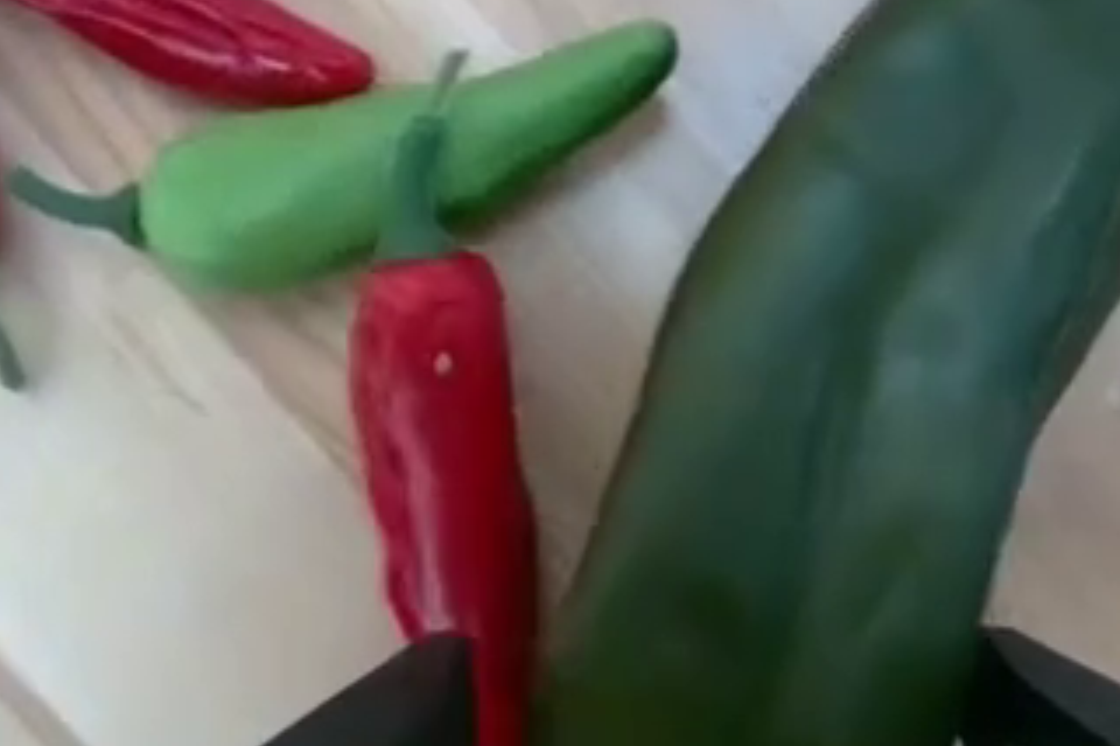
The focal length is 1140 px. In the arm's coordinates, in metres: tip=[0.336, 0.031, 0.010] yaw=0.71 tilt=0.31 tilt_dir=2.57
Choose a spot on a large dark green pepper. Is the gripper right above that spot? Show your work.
Large dark green pepper: at (827, 520)
Spot straight below the gripper: (729, 683)
Offset right in the picture ≈ 0.008 m
Offset up in the picture ≈ 0.018 m
Picture right, in the arm's axes = (cos(yaw), sin(yaw)) = (cos(0.71), sin(0.71)) = (0.758, 0.652)
Picture up, in the arm's axes = (-sin(yaw), cos(yaw)) = (-0.652, 0.758)
Move = offset right × picture right + offset up × picture up = 0.008 × (0.758, 0.652) + 0.018 × (-0.652, 0.758) = (-0.006, 0.019) m
Goal = tip + move = (0.336, 0.031) + (-0.006, 0.019) = (0.330, 0.050) m
Distance to move = √((-0.006)² + 0.019²) = 0.01992 m
Lined up (within 0.02 m)? 0.01992 < 0.02, so yes
